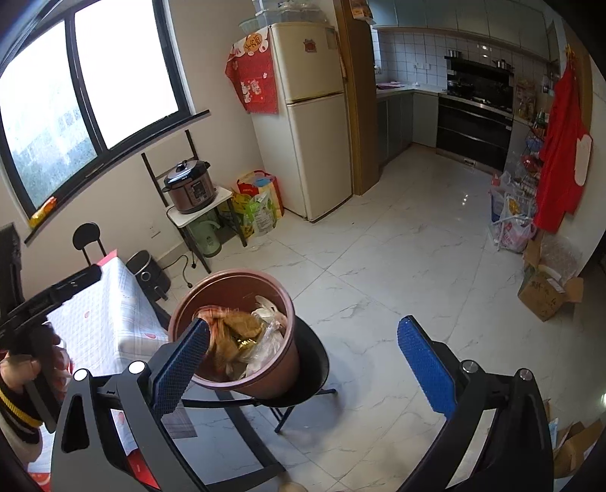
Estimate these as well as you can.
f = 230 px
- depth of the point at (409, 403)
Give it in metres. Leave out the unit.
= 0.7
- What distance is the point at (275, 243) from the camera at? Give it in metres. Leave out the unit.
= 1.6
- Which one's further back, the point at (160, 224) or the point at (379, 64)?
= point at (379, 64)
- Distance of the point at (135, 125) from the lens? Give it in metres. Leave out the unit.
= 1.1
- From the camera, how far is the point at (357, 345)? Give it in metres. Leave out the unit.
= 1.0
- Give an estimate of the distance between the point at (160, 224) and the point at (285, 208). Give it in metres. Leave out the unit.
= 1.0
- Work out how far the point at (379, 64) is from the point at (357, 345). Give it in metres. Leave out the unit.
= 3.4
